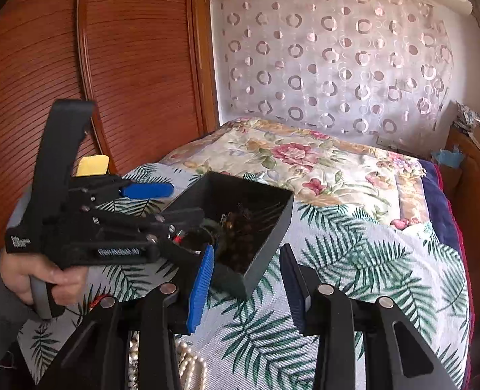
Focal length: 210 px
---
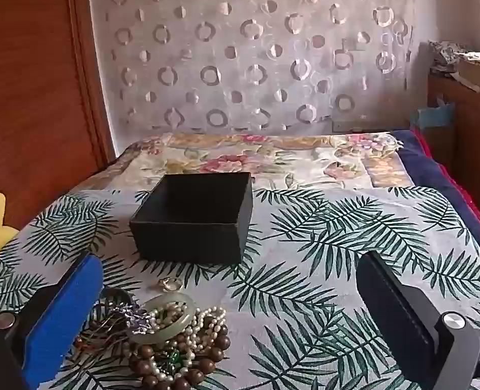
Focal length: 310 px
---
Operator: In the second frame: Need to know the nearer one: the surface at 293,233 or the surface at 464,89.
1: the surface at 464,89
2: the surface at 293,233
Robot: 2
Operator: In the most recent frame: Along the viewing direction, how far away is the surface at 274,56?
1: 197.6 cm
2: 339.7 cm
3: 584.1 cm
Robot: 1
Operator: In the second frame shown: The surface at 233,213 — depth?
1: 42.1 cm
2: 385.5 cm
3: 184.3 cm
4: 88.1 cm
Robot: 1
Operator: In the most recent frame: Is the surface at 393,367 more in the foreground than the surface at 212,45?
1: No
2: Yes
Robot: 2
